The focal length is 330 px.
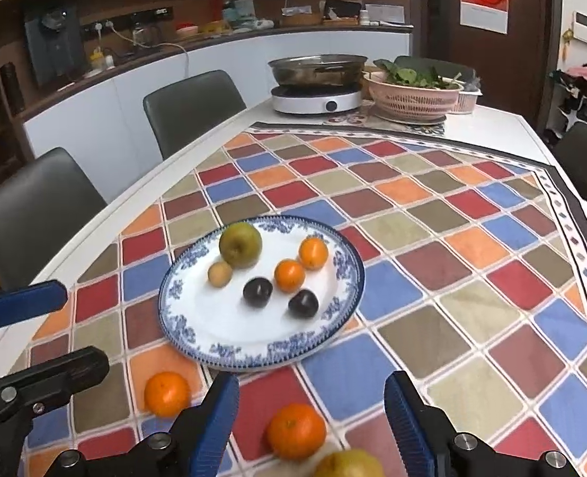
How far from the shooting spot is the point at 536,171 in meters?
0.53

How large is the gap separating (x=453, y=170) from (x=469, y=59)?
1933 mm

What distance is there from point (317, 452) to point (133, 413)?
0.17m

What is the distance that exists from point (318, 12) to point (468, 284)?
2.08 meters

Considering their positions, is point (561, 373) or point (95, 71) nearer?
point (561, 373)

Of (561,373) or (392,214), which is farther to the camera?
(392,214)

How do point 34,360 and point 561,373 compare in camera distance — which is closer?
point 561,373

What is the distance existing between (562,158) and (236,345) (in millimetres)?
846

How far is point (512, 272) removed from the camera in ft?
1.05

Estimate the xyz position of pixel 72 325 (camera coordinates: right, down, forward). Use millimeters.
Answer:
(-275, 94, 327)

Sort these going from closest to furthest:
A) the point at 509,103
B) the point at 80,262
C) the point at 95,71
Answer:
the point at 80,262 < the point at 95,71 < the point at 509,103

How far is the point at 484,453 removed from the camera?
5.8cm

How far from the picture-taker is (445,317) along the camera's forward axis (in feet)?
0.93

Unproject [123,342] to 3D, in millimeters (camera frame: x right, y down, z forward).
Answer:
(-183, 102, 300)

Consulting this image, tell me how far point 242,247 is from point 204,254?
0.07 meters

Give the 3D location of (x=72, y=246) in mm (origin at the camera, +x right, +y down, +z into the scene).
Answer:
(-378, -3, 469)

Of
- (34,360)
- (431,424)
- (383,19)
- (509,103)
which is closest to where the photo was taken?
(431,424)

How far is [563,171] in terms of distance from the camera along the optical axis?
1.802ft

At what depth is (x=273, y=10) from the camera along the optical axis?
186.9cm

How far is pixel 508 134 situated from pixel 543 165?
0.18m

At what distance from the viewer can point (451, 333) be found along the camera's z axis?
268mm

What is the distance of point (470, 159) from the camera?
0.57m

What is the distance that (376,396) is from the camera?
0.754 ft
